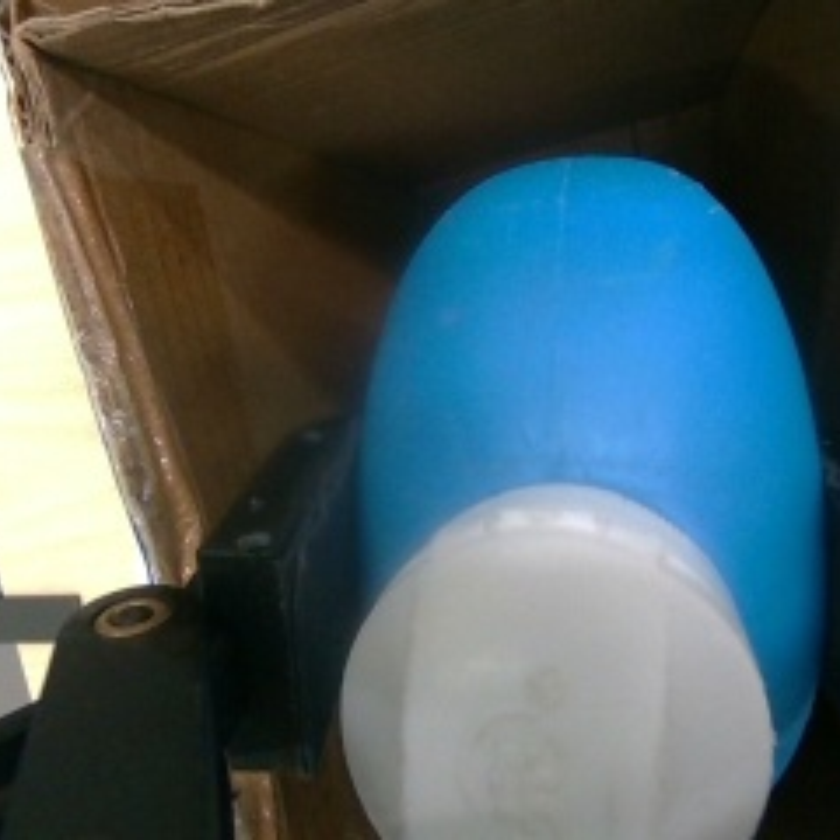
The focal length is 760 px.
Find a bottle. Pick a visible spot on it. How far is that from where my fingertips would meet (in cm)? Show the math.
Where the fingertips would meet: pixel (559, 471), depth ~ 11.4 cm
Bottle: pixel (582, 670), depth ~ 6.0 cm
Forward = object depth - fingertip depth = 6.0 - 11.4 = -5.4 cm
Right of the fingertips ~ -0.3 cm
Down from the fingertips ~ 1.2 cm
Total distance = sqrt(forward**2 + right**2 + down**2) = sqrt((-5.4)**2 + (-0.3)**2 + 1.2**2) = 5.5 cm
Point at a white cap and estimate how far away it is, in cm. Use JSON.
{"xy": [558, 715], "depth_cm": 5.9}
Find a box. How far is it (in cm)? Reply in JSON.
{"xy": [260, 131], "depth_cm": 13.3}
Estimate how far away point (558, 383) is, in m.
0.079
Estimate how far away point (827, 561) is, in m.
0.085
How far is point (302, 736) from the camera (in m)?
0.073
